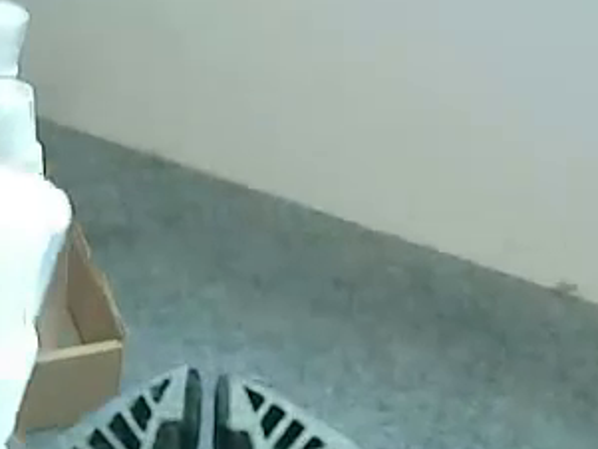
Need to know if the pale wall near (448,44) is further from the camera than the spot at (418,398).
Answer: Yes
